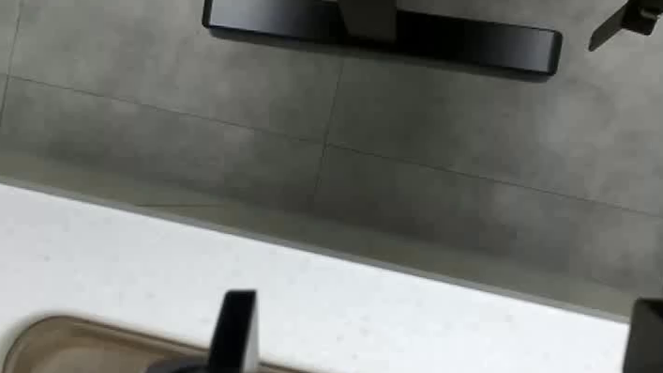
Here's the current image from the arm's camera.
Need depth of the floor at pixel x=164, y=70 from the camera. A rough figure will do. Say it as you would aloud. Four feet
If you measured from the camera, would pixel x=164, y=11 or pixel x=652, y=307 be closer? Pixel x=652, y=307
In this photo, does pixel x=374, y=337 lie less than 0.4 feet from the point the shot was taken from? Return a boolean. False
I'm checking: pixel x=502, y=250 further than 8.9 feet from the camera? Return a boolean. False
So how far is pixel x=502, y=250 from the floor at pixel x=164, y=70? A rough figure will do. Say it as you would aloud. Two feet
How far from the camera would you say pixel x=380, y=163 is? A rough figure will do. Say it as you would aloud. Four feet
